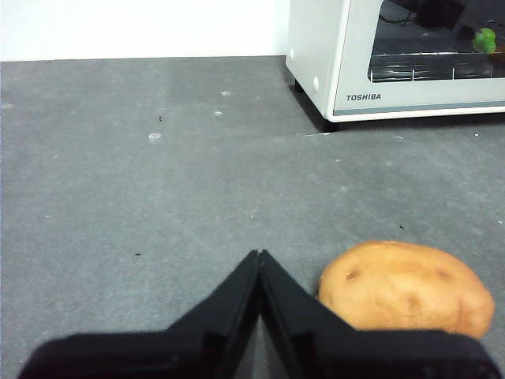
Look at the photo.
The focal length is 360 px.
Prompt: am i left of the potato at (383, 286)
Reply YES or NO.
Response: YES

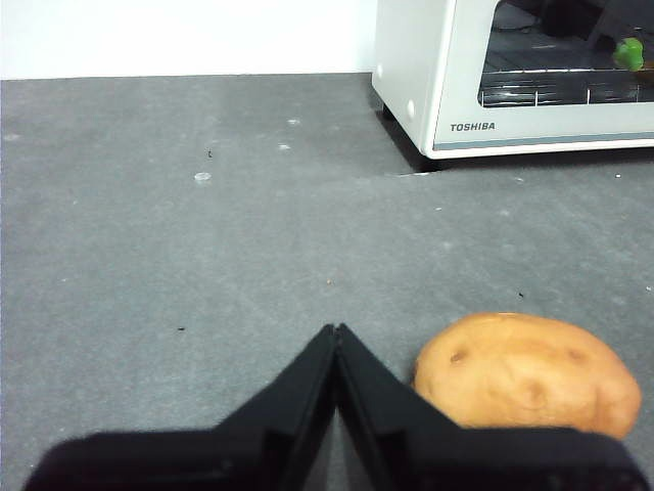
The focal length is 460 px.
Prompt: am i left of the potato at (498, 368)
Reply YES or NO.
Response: YES

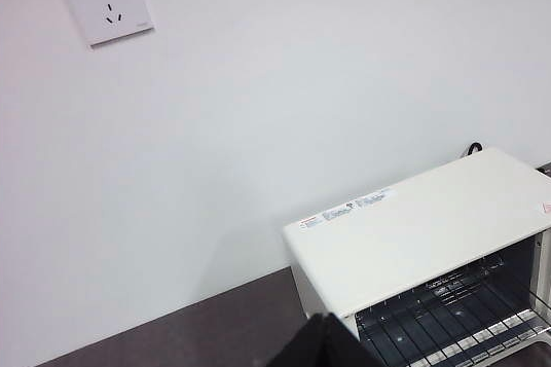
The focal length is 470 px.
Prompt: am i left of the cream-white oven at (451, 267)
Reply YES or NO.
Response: YES

